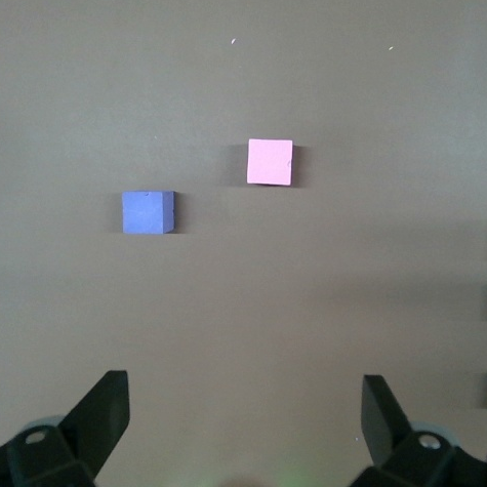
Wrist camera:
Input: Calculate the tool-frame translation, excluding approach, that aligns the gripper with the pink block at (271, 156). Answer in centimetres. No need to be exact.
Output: right 1 centimetre / up 15 centimetres
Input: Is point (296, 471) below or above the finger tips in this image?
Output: below
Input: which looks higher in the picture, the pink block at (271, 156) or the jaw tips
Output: the pink block at (271, 156)
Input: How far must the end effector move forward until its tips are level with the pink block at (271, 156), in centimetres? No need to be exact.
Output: 39 centimetres
